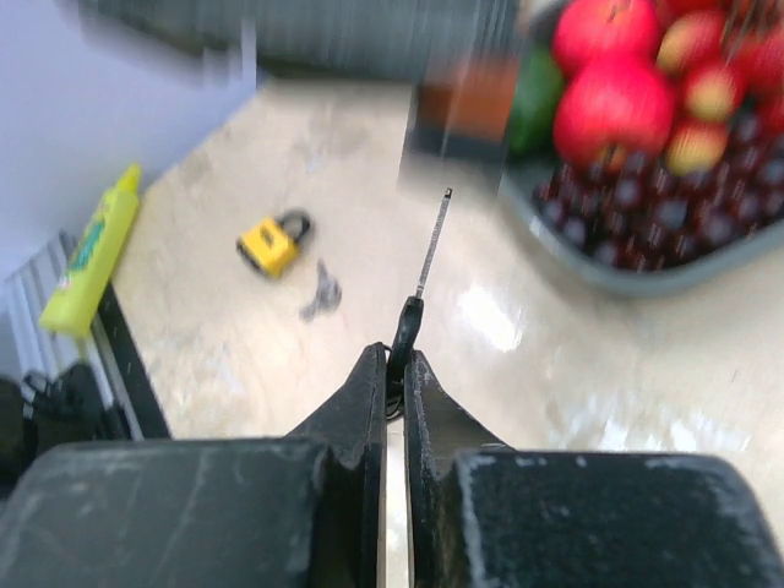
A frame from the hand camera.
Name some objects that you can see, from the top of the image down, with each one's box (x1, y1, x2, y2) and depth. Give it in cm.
- red yellow fruit: [657, 10, 725, 75], 31.6 cm
- green avocado: [507, 47, 565, 160], 35.7 cm
- red yellow fruit: [681, 60, 746, 123], 30.5 cm
- dark red grape: [730, 115, 762, 148], 31.3 cm
- red yellow fruit: [665, 120, 729, 176], 32.3 cm
- dark red grape: [730, 146, 764, 176], 30.8 cm
- gray fruit tray: [500, 158, 784, 298], 39.3 cm
- yellow green tube: [39, 164, 141, 338], 48.5 cm
- dark red grape: [647, 167, 677, 198], 30.0 cm
- dark red grape: [612, 178, 643, 212], 30.3 cm
- dark red grape: [652, 200, 688, 232], 29.4 cm
- dark red grape: [541, 201, 566, 228], 32.9 cm
- dark red grape: [603, 209, 630, 238], 30.5 cm
- yellow padlock: [236, 211, 312, 279], 43.3 cm
- dark red grape: [561, 217, 588, 249], 32.0 cm
- dark red grape: [669, 230, 699, 266], 28.9 cm
- dark red grape: [593, 240, 622, 267], 30.3 cm
- small metal key: [300, 260, 342, 322], 42.2 cm

